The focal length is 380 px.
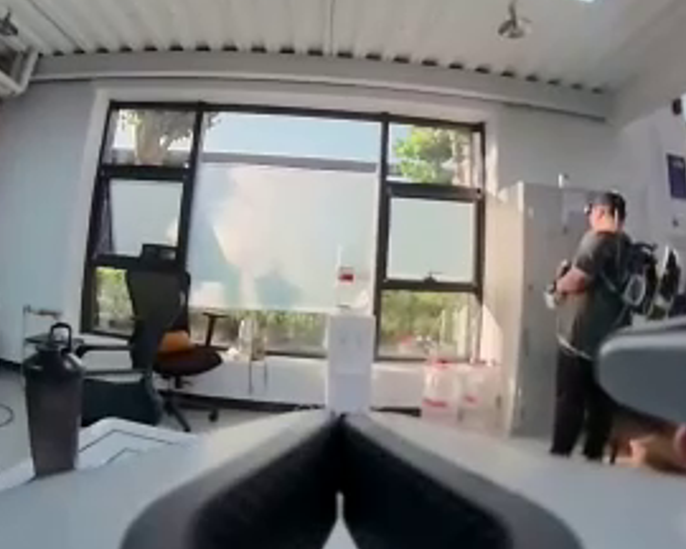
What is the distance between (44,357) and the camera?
0.450m

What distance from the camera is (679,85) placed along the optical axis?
2115 mm

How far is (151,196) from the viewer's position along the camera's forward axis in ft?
10.305

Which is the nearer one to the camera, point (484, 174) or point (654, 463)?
point (654, 463)

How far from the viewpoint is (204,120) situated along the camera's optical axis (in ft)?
10.208

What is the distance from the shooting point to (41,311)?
2413 mm

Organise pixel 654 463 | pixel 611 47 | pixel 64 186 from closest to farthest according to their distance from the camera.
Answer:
pixel 654 463, pixel 611 47, pixel 64 186

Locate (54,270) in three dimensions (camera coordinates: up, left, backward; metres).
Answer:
(-0.030, 2.391, -2.729)

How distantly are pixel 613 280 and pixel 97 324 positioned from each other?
12.905ft

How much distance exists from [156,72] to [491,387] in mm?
3666

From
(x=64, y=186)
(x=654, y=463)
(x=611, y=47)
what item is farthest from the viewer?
(x=64, y=186)

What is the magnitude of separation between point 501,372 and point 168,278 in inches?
98.03

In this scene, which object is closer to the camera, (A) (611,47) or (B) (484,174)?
(A) (611,47)

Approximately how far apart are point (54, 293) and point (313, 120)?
2.686m

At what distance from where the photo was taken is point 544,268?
2.543 meters

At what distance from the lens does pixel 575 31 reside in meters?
2.165

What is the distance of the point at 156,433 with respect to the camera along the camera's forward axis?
2.322 feet

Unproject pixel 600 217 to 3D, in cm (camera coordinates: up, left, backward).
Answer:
(29.3, -148.5, -194.6)

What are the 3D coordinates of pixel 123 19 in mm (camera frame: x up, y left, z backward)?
(1878, 1664, -2221)

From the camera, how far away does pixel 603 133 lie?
9.848 ft

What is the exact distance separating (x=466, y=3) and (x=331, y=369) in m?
2.584

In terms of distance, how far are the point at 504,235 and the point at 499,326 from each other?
71.1cm

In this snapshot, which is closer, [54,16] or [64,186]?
[54,16]
